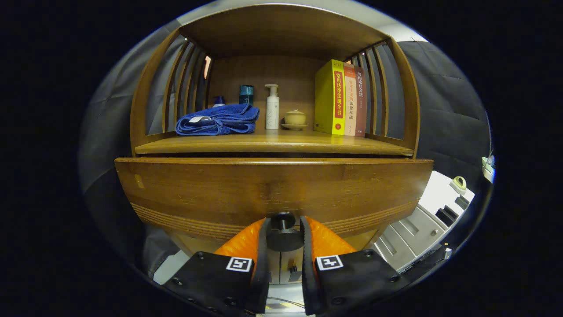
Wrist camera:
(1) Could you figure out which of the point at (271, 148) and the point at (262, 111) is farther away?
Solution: the point at (262, 111)
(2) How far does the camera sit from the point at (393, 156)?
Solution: ~21.1 cm
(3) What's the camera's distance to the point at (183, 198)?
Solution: ~12.8 cm
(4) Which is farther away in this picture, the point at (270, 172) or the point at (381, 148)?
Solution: the point at (381, 148)
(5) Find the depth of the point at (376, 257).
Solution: ~5.2 cm
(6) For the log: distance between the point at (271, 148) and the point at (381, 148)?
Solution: ~17.9 cm
